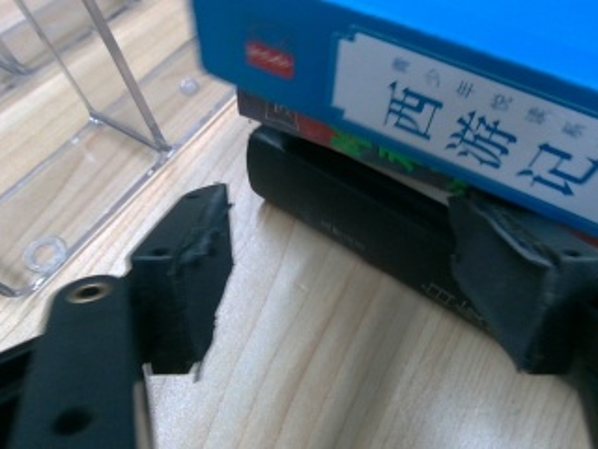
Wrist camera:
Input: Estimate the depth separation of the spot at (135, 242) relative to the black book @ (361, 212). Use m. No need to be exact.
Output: 0.03
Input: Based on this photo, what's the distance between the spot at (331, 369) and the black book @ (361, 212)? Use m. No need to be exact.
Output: 0.05
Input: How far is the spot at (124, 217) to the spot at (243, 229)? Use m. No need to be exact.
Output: 0.05
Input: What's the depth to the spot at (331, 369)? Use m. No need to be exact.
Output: 0.13
